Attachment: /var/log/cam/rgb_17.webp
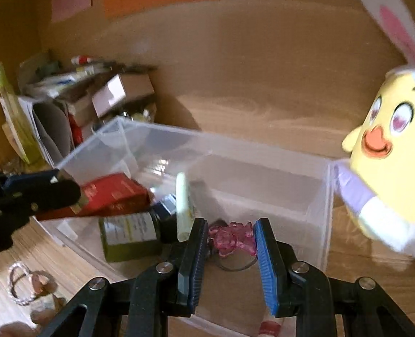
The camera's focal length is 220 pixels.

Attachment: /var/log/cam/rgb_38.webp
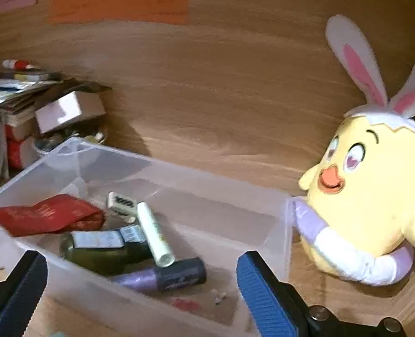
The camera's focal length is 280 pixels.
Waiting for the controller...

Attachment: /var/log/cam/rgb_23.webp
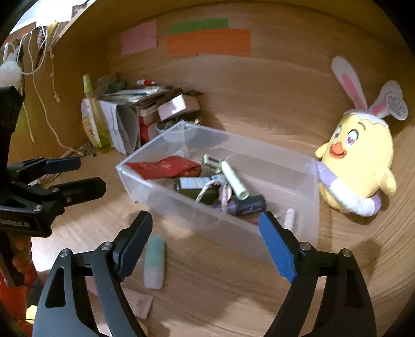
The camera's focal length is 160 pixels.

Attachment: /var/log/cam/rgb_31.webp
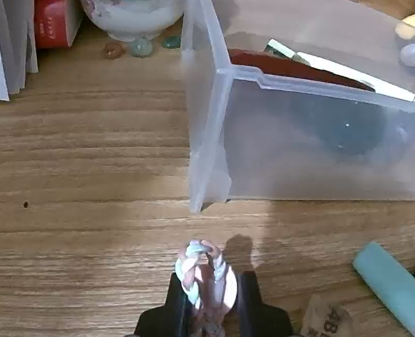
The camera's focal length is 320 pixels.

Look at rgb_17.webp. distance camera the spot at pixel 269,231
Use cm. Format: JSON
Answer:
{"value_cm": 10.0}
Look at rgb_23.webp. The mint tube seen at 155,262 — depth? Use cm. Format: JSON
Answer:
{"value_cm": 16.3}
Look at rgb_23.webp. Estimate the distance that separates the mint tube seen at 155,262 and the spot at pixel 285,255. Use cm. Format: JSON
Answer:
{"value_cm": 15.4}
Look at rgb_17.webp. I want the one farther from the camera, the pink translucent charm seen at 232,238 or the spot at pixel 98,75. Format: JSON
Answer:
{"value": "spot at pixel 98,75"}
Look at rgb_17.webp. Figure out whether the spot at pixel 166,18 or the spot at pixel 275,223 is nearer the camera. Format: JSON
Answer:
{"value": "spot at pixel 275,223"}
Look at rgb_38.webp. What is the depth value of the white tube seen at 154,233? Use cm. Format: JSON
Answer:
{"value_cm": 25.7}
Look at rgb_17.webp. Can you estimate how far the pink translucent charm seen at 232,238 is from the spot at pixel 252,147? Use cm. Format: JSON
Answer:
{"value_cm": 10.2}
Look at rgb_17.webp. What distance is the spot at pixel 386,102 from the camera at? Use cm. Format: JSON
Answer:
{"value_cm": 14.3}
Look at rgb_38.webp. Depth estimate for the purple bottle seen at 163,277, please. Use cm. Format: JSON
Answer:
{"value_cm": 22.6}
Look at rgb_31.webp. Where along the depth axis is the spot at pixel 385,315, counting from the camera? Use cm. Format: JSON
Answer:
{"value_cm": 12.8}
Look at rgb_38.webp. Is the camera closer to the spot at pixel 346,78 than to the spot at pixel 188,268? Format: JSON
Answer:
{"value": false}
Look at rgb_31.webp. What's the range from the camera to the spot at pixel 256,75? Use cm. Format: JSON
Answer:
{"value_cm": 10.1}
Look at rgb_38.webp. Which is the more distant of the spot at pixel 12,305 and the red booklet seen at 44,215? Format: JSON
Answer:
{"value": "red booklet seen at 44,215"}
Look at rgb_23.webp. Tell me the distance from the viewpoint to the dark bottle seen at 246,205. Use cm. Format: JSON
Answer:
{"value_cm": 20.9}
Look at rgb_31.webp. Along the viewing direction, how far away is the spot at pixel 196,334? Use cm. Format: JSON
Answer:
{"value_cm": 10.7}
